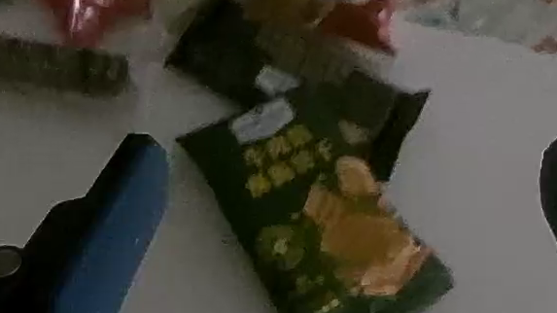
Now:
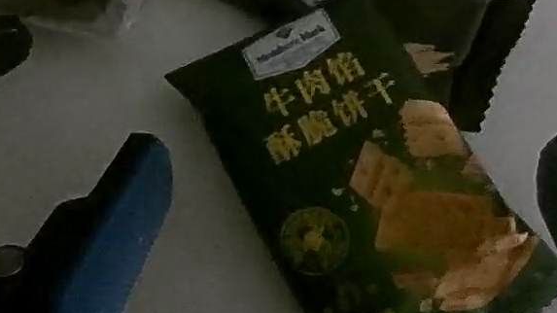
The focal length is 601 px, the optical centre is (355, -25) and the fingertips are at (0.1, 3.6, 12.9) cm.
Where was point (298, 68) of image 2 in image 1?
[268, 135]
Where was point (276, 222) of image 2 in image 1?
[253, 235]
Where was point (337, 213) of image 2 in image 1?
[295, 229]
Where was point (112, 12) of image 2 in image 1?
[129, 93]
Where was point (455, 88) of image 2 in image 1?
[372, 153]
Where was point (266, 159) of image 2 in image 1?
[247, 194]
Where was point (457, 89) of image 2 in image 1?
[374, 154]
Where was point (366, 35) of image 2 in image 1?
[313, 114]
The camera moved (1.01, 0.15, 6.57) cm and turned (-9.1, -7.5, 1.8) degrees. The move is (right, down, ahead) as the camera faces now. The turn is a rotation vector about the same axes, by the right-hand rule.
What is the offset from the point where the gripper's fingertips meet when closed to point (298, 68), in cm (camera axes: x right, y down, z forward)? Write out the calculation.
Match in image 1: (268, 135)
Lens distortion: small
Corrected for the turn = (268, 135) rotated by (9.1, 7.5, -1.8) degrees = (352, 36)
Disparity in x = 352 - 298 = 54 px
Pixels from centre = 352 - 355 = -3 px
Depth = (focal length * move right - pixels from centre * move ahead) / disparity = (601 * 1.01 - (-3) * 6.57) / 54 = (607.01 - (-19.71)) / 54 = 626.72 / 54 = 11.6 cm
Right of the camera = (x - centre x) * depth / focal length = (298 - 355) * 11.6 / 601 = -1.1 cm
Down from the camera = (y - centre y) * depth / focal length = (68 - (-25)) * 11.6 / 601 = 1.8 cm
Offset = (right, down, depth) - fingertips = (-1.1, 1.8, 11.6) - (0.1, 3.6, 12.9) = (-1.2, -1.8, -1.3) cm
Between the fingers? no
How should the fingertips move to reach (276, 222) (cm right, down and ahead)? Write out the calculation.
Match in image 1: (253, 235)
Lens distortion: too large to triangulate
Estimated depth ~ 11.1 cm
Right of the camera ~ -1.6 cm
Down from the camera ~ 4.9 cm
Offset = (right, down, depth) - fingertips = (-1.6, 4.9, 11.1) - (0.1, 3.6, 12.9) = (-1.7, 1.3, -1.8) cm
Between the fingers? yes
